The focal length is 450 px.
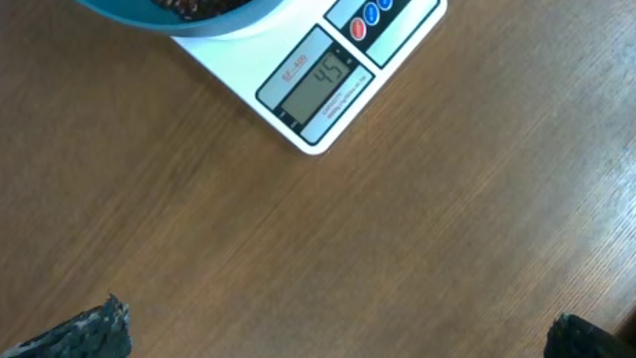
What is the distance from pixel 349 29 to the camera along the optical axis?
31.5 cm

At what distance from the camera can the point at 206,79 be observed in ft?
1.115

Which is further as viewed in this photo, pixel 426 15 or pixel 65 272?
pixel 65 272

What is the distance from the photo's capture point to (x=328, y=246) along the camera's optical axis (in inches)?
12.96

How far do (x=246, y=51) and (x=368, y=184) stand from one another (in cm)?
12.7

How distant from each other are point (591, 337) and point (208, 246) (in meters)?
0.286

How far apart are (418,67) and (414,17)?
0.036 m

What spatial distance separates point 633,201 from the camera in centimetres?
31.8

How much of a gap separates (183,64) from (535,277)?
305 mm

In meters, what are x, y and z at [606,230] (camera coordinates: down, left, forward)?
(0.038, -0.213, 0.318)

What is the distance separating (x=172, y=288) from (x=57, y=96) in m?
0.168

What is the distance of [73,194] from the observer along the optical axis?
34.2 centimetres

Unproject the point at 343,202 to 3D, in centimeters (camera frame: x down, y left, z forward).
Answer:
(1.7, -1.9, 33.0)

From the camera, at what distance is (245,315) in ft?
1.085

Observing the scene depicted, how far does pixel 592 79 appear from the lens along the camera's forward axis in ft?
1.060

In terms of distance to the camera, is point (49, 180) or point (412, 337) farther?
point (49, 180)

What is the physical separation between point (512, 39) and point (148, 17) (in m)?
0.257

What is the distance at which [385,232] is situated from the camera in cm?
32.7

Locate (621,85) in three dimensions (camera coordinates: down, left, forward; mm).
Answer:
(-71, -228, 322)

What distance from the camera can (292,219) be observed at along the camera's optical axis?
0.332 m
